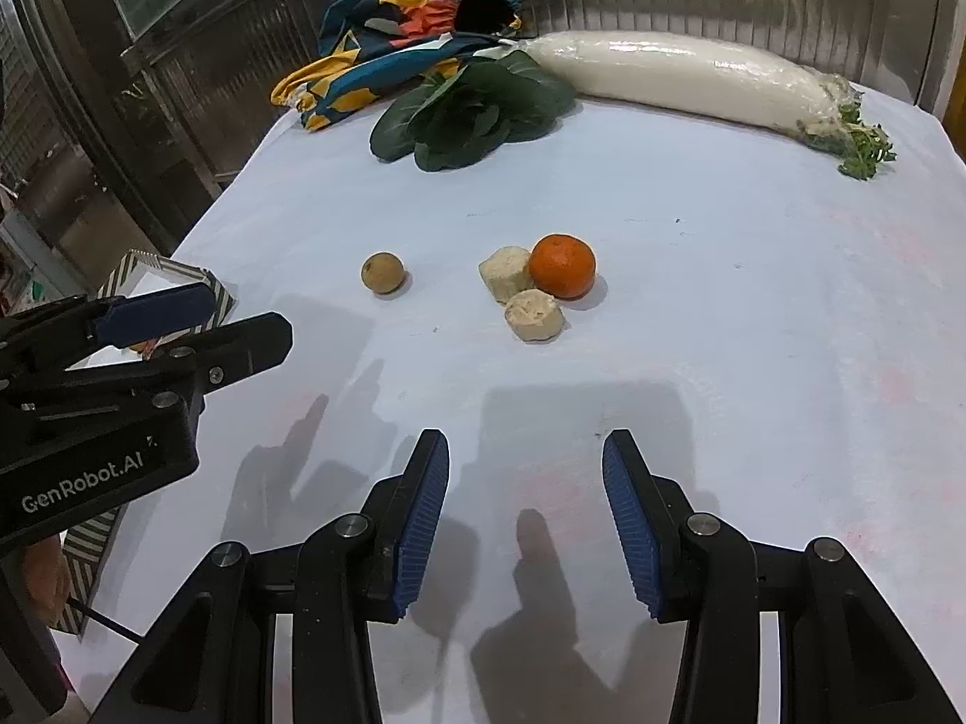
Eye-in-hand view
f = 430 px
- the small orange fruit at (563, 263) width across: 3.4 cm
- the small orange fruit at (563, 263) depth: 20.7 cm
